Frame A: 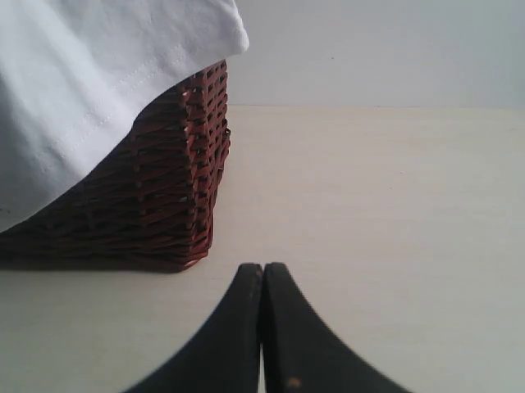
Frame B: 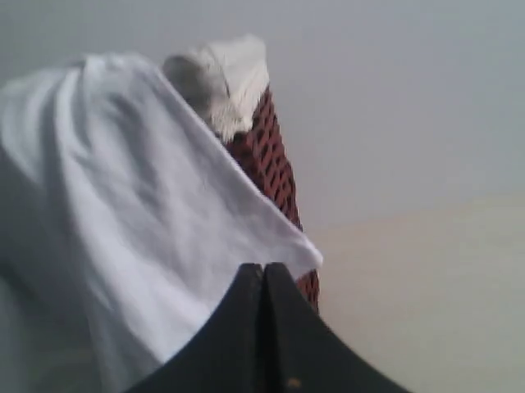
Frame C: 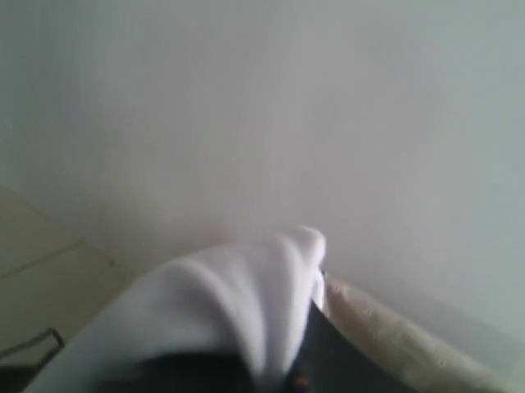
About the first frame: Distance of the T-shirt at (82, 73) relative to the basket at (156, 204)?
14.1 centimetres
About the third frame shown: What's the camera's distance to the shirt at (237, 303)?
9.1 centimetres
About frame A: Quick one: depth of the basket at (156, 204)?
31.9 centimetres
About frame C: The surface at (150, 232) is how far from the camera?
64.1 centimetres
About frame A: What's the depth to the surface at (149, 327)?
29.8 centimetres
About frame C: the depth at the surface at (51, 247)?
66.2 centimetres
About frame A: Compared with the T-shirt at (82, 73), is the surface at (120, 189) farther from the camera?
yes
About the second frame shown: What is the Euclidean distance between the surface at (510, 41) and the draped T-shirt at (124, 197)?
55.6 centimetres
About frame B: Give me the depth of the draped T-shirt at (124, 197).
22.2 centimetres
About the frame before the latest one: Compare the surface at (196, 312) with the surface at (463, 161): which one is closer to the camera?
the surface at (196, 312)
